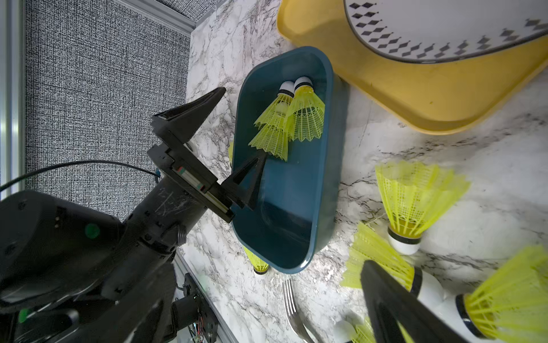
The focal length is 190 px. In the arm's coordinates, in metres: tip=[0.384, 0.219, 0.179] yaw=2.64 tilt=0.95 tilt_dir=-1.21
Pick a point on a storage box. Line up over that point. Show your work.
Storage box: pixel (296, 192)
Where the gripper would land: (371, 232)
Gap right in the picture ≈ -0.114 m
Gap up in the picture ≈ 0.032 m
Picture right, in the arm's axes = (cos(yaw), sin(yaw)) = (cos(2.64), sin(2.64)) = (-0.877, 0.481)
Picture up, in the arm's axes = (-sin(yaw), cos(yaw)) = (-0.481, -0.877)
Move = gap right × picture right + gap up × picture up = -0.114 × (-0.877, 0.481) + 0.032 × (-0.481, -0.877) = (0.085, -0.083) m
Goal = tip + move = (0.384, 0.219) + (0.085, -0.083) = (0.469, 0.136) m
Length of the move = √(0.085² + (-0.083)²) = 0.119 m
Lined up before the move (within 0.02 m)? 0.119 ≥ 0.02, so no
